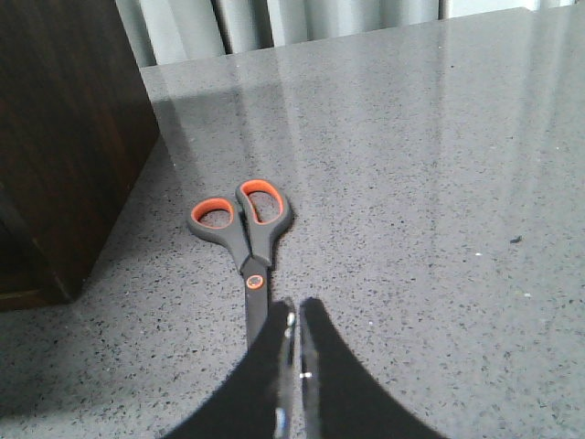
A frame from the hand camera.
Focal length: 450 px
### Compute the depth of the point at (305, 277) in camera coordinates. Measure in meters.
0.288 m

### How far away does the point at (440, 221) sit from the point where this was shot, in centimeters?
31.4 cm

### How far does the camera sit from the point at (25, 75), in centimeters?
26.6 cm

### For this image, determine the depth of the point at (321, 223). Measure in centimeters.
33.1 cm

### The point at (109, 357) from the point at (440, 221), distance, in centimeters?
22.8 cm

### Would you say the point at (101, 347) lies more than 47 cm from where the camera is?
no

